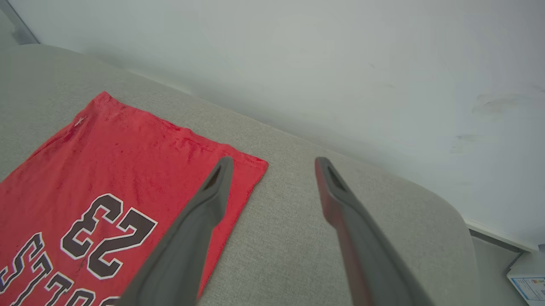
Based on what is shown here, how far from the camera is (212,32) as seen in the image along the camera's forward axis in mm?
474

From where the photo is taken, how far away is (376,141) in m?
0.544

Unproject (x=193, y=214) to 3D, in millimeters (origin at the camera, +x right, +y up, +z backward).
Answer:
(-28, -23, -75)

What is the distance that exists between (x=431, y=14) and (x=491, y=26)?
88 millimetres

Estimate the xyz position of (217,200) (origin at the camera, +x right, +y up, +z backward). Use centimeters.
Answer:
(-2.2, -2.0, -8.5)

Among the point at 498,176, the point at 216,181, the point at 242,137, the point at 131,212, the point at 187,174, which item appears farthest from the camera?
the point at 498,176

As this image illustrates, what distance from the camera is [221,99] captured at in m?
0.633

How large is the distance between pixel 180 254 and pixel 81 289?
27.7 centimetres

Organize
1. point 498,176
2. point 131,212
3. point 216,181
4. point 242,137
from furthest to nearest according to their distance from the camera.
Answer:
point 498,176, point 242,137, point 131,212, point 216,181

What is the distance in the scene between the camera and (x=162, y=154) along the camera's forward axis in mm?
332

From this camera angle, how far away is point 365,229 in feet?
0.227

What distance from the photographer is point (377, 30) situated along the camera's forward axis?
0.358 meters

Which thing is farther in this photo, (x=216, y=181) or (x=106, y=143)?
(x=106, y=143)

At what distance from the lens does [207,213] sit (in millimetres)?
79

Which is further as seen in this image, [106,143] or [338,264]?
[106,143]

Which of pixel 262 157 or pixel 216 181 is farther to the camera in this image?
pixel 262 157

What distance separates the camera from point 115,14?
20.92 inches

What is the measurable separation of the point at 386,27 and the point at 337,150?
1.129ft

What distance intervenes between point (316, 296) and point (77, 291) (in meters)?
0.278

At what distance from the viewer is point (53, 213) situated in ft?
0.851

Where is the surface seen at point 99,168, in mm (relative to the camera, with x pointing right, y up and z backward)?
(-258, -27, -303)

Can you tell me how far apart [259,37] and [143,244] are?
0.429 metres

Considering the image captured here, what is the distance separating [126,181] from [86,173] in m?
0.062
